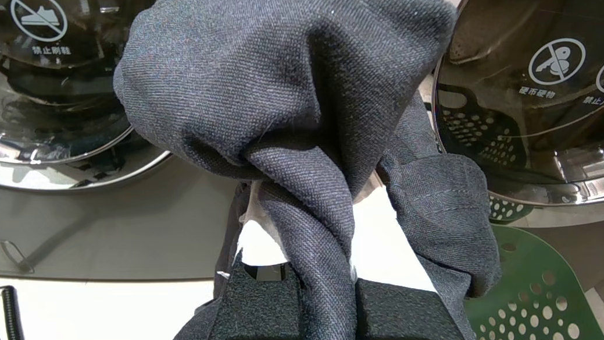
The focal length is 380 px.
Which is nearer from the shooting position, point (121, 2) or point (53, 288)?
point (121, 2)

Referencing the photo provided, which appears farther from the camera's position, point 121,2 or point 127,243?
point 127,243

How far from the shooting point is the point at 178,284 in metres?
0.765

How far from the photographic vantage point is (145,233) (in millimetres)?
636

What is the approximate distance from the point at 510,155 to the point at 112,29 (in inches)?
19.93

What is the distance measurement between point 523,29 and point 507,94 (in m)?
0.076

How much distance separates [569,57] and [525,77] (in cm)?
4.4

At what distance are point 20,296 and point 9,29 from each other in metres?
0.568

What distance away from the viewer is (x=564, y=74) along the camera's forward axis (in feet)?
1.397

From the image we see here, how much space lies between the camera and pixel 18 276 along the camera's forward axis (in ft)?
2.345

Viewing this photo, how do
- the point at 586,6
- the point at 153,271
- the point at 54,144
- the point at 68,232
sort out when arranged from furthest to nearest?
1. the point at 153,271
2. the point at 68,232
3. the point at 54,144
4. the point at 586,6

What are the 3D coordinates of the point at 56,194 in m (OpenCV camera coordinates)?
(-0.375, 0.036, 0.548)

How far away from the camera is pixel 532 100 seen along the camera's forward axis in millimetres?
446

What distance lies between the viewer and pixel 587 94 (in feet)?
1.453

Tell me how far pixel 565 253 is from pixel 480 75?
433 millimetres

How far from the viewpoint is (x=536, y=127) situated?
47.2 cm

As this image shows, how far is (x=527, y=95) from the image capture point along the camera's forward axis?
0.441m

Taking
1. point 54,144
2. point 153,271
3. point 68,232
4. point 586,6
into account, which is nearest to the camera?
point 586,6

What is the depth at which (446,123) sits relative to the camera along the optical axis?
0.462m

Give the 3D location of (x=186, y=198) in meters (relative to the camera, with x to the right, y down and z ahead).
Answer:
(-0.184, 0.045, 0.587)

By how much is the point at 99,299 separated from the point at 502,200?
742 mm

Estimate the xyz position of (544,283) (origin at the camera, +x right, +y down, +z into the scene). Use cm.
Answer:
(35.6, 16.7, 56.4)

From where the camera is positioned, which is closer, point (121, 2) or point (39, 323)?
point (121, 2)
